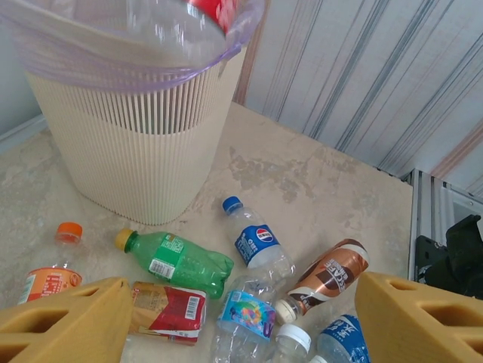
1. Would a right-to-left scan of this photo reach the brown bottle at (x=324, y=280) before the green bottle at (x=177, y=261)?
Yes.
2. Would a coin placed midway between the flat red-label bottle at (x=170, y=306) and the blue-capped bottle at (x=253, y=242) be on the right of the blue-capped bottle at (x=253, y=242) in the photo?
No.
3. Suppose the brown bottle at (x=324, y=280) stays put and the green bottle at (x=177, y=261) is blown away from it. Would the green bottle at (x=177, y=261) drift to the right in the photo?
No.
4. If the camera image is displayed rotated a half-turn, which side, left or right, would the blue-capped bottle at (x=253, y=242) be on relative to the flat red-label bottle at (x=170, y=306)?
Left.
